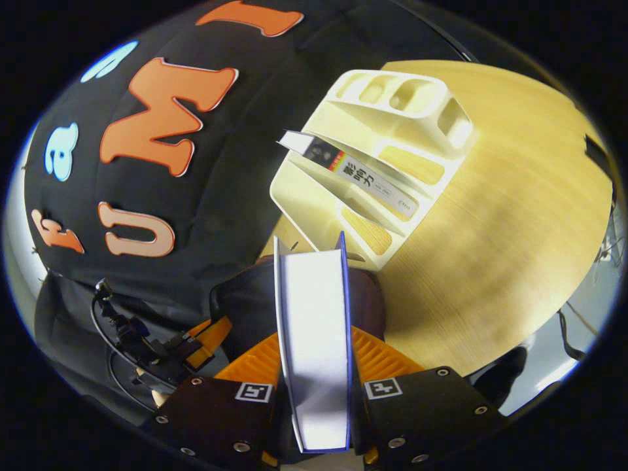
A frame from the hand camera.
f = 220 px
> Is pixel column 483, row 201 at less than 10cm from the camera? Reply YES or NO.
NO
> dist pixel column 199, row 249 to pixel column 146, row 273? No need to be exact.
roughly 27cm
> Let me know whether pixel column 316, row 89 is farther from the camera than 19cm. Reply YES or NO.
YES
